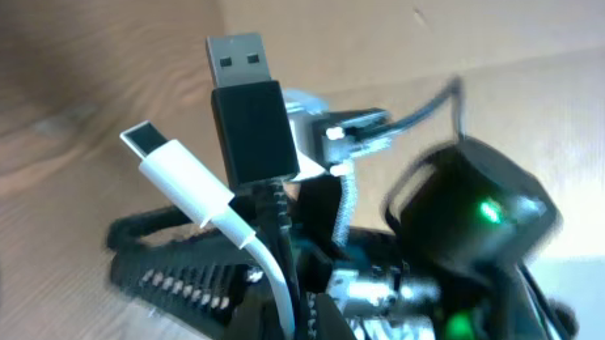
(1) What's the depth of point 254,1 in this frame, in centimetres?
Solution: Around 81.3 centimeters.
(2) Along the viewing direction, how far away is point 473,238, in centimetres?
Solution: The camera is 22.5 centimeters from point 473,238.
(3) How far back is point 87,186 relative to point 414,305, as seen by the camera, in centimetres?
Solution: Point 87,186 is 16.3 centimeters farther back.
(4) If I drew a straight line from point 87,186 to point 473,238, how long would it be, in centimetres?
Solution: Approximately 35.9 centimeters.
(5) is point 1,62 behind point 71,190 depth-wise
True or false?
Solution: false
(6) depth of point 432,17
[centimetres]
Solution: I'd estimate 77.0 centimeters.
